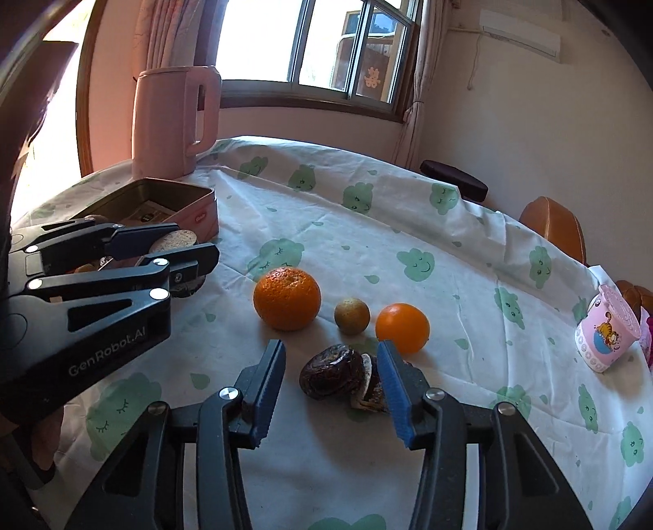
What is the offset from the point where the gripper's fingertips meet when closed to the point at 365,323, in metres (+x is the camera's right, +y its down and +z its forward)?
(0.024, -0.007, 0.044)

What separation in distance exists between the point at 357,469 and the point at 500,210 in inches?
99.00

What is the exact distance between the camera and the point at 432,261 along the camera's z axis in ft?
0.912

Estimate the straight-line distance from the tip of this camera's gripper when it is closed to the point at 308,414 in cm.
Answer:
4.3

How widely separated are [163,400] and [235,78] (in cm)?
143.4

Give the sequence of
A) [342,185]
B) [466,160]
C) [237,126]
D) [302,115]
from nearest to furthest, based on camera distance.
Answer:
[342,185], [237,126], [302,115], [466,160]

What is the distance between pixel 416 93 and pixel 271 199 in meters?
2.187

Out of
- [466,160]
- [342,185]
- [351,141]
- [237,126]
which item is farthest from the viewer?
[466,160]

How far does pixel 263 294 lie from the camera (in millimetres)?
163

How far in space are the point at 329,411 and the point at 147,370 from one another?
12.2 centimetres

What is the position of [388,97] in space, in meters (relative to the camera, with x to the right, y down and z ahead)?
(0.525, -1.625, 1.733)

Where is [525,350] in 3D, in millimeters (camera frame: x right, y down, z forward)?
(197, 70, 187)

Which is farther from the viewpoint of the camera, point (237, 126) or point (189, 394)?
point (237, 126)

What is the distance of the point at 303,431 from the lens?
0.399 ft

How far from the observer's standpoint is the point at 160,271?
8.7cm

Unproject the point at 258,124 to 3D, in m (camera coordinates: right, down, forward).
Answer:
(-0.379, -0.836, 1.107)

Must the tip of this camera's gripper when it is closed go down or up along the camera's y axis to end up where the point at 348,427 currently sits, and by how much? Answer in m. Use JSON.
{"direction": "down", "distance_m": 0.049}

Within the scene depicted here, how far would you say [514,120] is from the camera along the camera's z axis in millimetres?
1409

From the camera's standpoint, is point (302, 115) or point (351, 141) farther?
point (351, 141)

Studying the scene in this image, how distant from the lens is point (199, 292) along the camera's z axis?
185 mm

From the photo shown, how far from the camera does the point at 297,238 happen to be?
26.4cm

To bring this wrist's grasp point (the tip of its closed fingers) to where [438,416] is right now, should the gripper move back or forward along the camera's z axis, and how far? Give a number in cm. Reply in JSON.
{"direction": "back", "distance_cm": 6.5}

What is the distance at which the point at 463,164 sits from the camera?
6.404 ft

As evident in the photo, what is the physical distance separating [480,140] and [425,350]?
96.25 inches

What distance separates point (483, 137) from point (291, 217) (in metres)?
2.377

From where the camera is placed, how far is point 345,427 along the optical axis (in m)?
0.127

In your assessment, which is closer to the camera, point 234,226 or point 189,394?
point 189,394
